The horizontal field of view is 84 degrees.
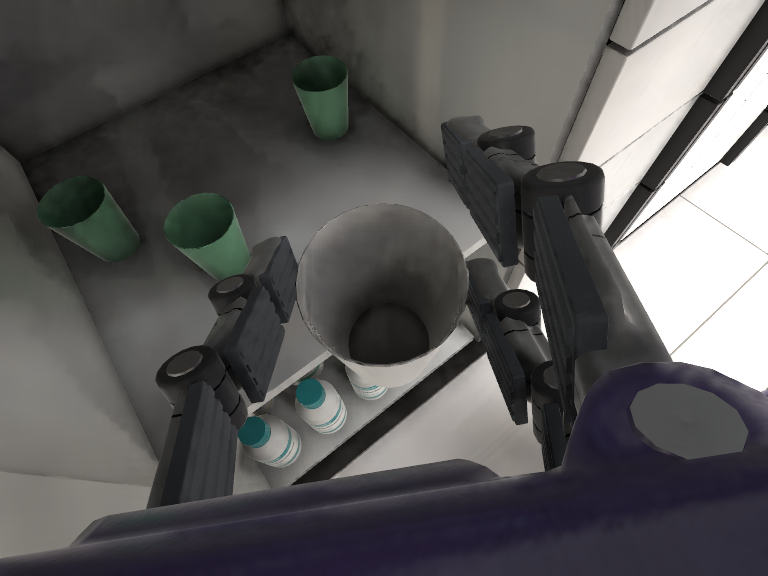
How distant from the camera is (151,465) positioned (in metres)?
0.37

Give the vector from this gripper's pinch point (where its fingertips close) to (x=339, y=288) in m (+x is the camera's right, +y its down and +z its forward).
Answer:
(-0.018, 0.008, 0.056)

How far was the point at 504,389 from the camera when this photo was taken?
4.95 inches

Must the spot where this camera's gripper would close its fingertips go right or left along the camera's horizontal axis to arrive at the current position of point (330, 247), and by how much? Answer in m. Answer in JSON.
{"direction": "left", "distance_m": 0.019}

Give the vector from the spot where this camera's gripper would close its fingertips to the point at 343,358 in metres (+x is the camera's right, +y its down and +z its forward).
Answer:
(-0.011, 0.032, -0.001)

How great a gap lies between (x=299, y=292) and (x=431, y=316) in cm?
8.2

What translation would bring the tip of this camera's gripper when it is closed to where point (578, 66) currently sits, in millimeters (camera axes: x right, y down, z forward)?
(145, -154, 163)

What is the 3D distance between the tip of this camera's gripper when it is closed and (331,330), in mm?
61

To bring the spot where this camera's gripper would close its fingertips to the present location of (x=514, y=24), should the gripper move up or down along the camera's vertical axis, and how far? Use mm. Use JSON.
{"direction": "up", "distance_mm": 199}

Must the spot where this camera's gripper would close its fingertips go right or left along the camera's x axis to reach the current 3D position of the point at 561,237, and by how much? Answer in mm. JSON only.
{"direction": "right", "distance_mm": 30}

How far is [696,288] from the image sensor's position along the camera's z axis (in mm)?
954

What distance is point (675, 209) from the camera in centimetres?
105.7

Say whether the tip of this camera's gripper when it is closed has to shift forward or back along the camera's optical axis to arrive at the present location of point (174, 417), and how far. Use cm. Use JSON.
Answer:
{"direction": "back", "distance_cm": 5.8}

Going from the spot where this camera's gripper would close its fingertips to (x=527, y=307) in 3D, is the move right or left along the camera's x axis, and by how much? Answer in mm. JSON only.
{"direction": "right", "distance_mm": 49}

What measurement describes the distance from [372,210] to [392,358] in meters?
0.09

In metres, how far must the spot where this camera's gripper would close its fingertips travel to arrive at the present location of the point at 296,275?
0.03

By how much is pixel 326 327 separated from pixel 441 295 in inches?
2.13

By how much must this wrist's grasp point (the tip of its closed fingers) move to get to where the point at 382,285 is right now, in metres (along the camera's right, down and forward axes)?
(0.003, 0.007, 0.076)

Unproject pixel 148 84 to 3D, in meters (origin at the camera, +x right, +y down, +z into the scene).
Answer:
(-0.338, -0.292, 0.609)

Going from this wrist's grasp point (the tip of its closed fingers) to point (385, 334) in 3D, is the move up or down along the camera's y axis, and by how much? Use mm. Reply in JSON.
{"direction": "down", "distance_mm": 33}
